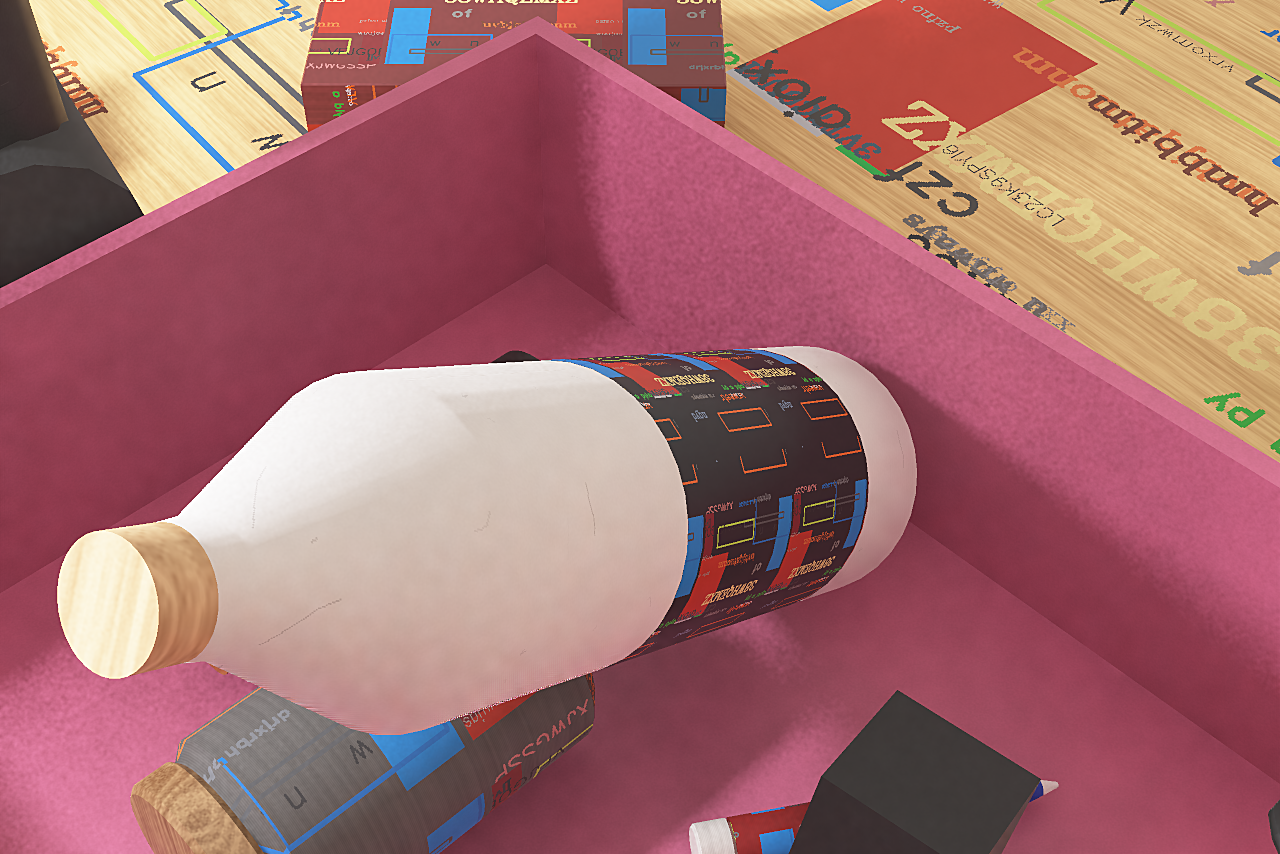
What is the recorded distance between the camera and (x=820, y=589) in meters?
0.560

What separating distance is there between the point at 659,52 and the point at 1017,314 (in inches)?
10.20

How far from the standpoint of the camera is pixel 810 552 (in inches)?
20.43

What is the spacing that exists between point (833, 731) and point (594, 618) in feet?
0.593

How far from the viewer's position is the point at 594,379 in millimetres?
452

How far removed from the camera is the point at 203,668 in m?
0.589

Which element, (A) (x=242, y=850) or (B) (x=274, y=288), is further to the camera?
(B) (x=274, y=288)

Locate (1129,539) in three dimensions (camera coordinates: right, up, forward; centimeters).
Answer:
(16.0, -3.7, 55.3)

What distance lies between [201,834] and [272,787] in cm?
2.3

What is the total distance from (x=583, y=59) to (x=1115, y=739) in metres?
0.314

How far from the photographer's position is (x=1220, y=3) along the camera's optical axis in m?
0.894

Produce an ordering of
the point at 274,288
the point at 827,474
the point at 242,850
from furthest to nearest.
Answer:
the point at 274,288 > the point at 827,474 > the point at 242,850

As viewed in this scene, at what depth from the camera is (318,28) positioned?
2.463 ft

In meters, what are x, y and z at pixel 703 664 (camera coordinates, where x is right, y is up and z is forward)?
(0.022, -0.083, 0.591)

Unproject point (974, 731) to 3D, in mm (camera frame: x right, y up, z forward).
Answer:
(113, -103, 573)

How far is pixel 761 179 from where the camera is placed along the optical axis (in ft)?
1.963

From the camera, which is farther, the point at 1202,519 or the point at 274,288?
the point at 274,288

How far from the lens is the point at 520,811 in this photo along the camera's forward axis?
1.805 ft

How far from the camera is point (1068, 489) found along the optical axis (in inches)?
22.13

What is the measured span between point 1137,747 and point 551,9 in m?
0.411

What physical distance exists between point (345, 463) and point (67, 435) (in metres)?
0.259

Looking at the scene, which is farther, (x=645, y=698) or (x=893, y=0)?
(x=893, y=0)

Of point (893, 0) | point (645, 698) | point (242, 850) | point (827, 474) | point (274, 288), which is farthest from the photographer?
point (893, 0)
